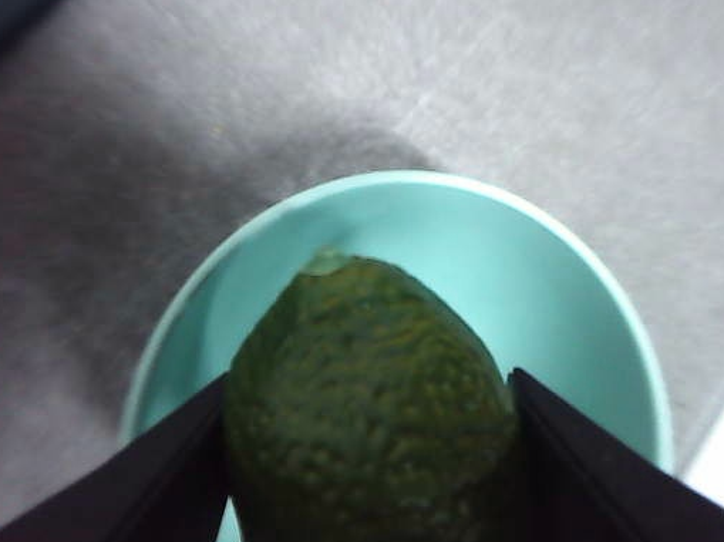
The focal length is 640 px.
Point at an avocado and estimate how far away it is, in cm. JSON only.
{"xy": [371, 421], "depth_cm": 8.5}
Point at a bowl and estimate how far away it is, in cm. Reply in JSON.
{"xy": [545, 305], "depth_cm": 17.0}
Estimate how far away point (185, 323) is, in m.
0.144
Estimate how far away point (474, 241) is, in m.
0.169
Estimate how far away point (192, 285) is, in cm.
14.0
